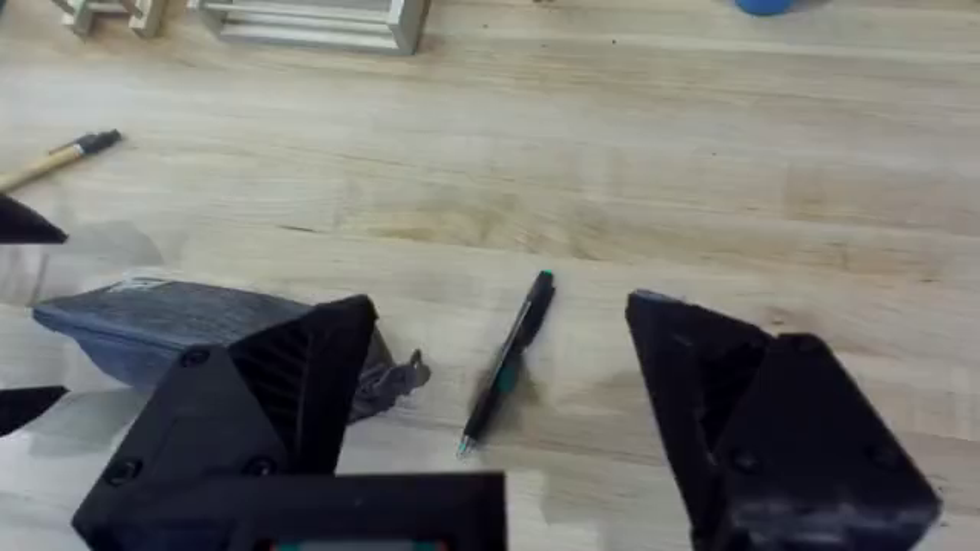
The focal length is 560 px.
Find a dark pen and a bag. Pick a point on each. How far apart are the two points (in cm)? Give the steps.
Dark pen: at (509, 360), depth ~ 39.4 cm
Bag: at (169, 320), depth ~ 35.3 cm
Difference across the image ~ 21.8 cm
Depth difference = 39.4 - 35.3 = 4.1 cm
Straight-line distance = sqrt(difference across the image**2 + depth difference**2) = sqrt(21.8**2 + 4.1**2) = 22.2 cm
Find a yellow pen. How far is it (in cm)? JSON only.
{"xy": [62, 155], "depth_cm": 47.7}
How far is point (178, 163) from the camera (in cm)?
47.3
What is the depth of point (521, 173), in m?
0.434
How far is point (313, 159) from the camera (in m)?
0.458
